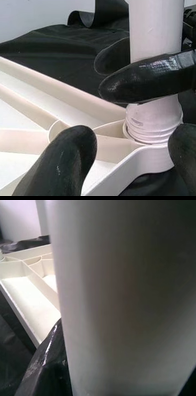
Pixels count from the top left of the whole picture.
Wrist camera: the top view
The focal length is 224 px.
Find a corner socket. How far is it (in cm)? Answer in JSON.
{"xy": [154, 129], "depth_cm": 17.1}
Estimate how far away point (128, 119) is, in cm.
18.4
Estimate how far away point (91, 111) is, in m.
0.250
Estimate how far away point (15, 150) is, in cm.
21.2
